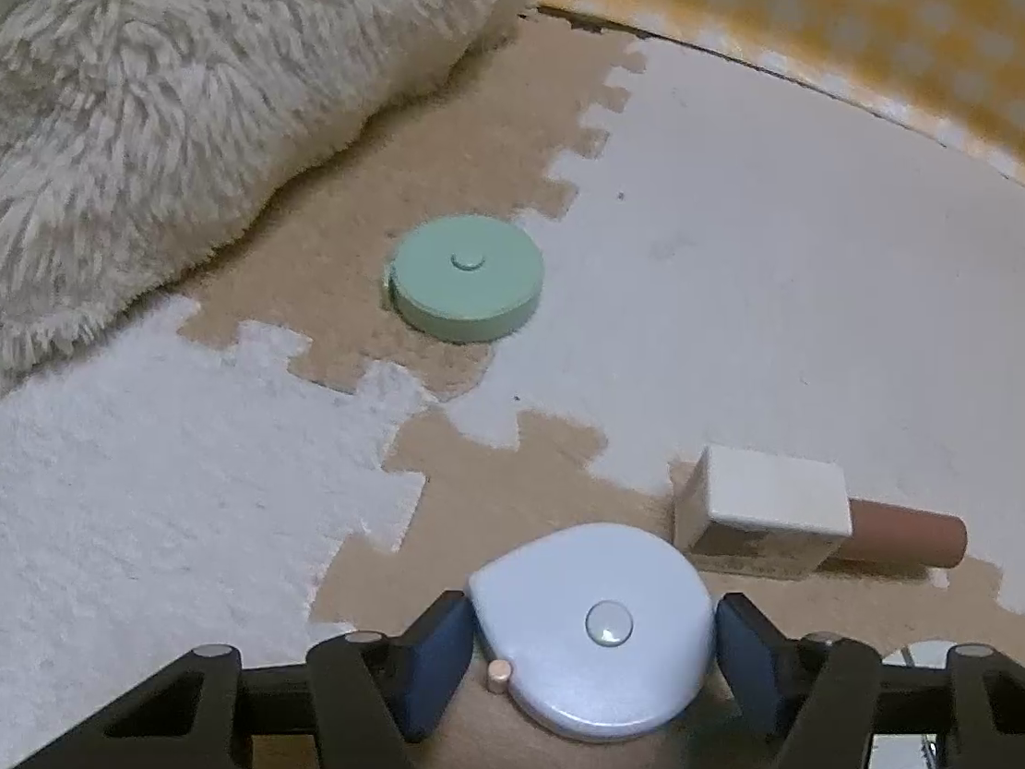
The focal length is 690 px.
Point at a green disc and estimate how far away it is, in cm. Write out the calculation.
Location: (465, 279)
Endpoints: (386, 279), (542, 279)
Size in the image = 542 − 386 = 156 px
Real size ≈ 4.9 cm
Depth = focal length × real size ÷ size in the image = 690 × 4.9 ÷ 156 = 21.7 cm
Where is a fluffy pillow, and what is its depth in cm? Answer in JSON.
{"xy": [137, 0], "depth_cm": 13.1}
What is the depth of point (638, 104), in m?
0.31
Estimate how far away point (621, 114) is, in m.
0.30
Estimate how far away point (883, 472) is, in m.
0.21
